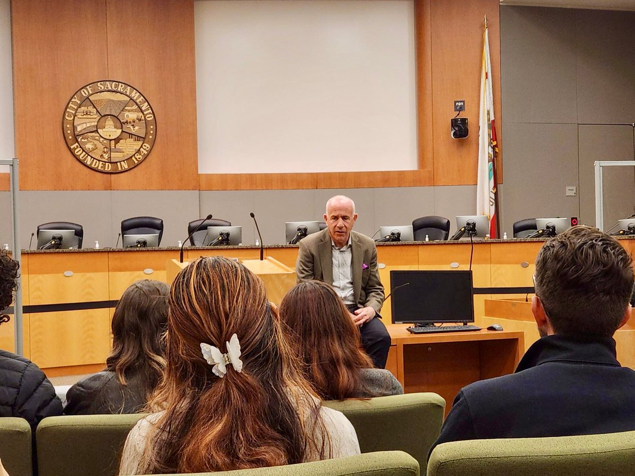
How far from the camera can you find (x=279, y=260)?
627cm

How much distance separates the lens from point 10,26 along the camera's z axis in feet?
28.1

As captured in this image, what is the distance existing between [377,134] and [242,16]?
2527 millimetres

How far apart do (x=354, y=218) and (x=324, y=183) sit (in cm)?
499

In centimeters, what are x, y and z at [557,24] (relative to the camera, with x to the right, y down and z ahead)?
(349, -311, 975)

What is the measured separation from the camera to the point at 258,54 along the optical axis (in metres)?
9.42

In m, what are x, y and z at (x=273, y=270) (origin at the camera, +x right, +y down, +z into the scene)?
(-0.23, 0.17, 3.51)

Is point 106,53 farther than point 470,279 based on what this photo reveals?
Yes

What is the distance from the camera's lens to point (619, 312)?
4.35 feet

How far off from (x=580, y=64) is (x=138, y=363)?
9.45 meters

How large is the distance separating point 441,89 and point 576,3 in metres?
2.39

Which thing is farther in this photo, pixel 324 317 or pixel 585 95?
pixel 585 95

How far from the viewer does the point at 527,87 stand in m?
9.62

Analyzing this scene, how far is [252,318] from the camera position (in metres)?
1.19

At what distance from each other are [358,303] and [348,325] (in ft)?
7.10

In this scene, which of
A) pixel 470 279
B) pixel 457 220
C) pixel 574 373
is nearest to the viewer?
pixel 574 373

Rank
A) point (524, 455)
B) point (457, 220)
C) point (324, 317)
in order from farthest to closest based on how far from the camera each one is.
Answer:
point (457, 220) > point (324, 317) > point (524, 455)

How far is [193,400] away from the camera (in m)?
1.18

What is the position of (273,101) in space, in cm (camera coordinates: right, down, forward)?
(-62, -193, 946)

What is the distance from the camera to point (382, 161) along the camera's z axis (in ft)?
31.8

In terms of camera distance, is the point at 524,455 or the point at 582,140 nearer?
the point at 524,455

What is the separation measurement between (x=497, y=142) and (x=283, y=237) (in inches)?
130

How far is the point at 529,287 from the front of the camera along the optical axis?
639cm
